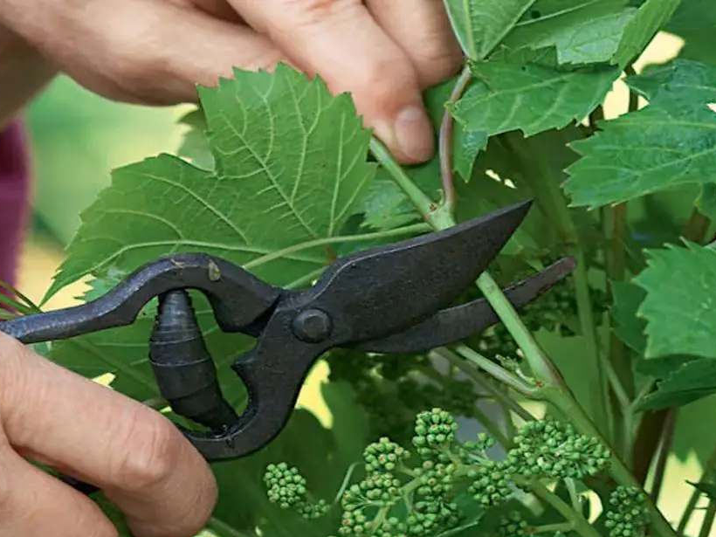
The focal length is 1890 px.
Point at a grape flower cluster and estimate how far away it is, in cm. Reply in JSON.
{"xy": [432, 486], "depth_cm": 47.5}
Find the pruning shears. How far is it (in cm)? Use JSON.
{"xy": [296, 323], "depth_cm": 49.1}
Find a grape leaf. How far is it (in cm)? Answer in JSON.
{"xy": [245, 189], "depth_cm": 50.0}
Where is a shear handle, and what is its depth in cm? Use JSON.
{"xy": [148, 285], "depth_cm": 47.5}
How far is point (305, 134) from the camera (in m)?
0.498
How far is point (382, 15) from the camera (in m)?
0.540
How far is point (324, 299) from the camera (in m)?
0.489
